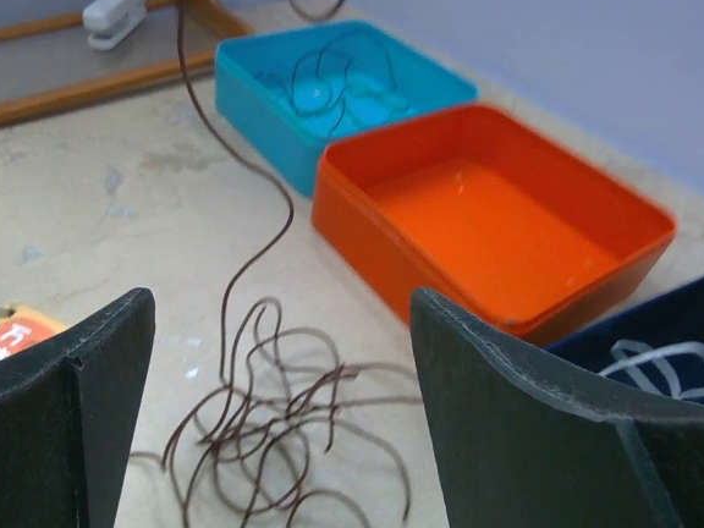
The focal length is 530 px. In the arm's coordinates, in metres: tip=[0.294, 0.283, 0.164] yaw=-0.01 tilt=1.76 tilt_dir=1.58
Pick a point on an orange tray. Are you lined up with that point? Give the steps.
Orange tray: at (461, 209)
Spot straight below the gripper: (261, 524)
Error right in the image ≈ 0.152 m
Error up in the image ≈ 0.243 m
Image right, in the arm's axes = (cos(yaw), sin(yaw)) = (cos(-0.01), sin(-0.01)) = (1.000, -0.010)
Image up, in the arm's axes = (-sin(yaw), cos(yaw)) = (0.010, 1.000)
Move = error right × image right + error up × image up = 0.152 × (1.000, -0.010) + 0.243 × (0.010, 1.000) = (0.154, 0.241) m
Goal = tip + move = (0.294, 0.283) + (0.154, 0.241) = (0.448, 0.524) m
Distance to move = √(0.154² + 0.241²) = 0.286 m
Lined up (within 0.02 m)? 0.286 ≥ 0.02, so no
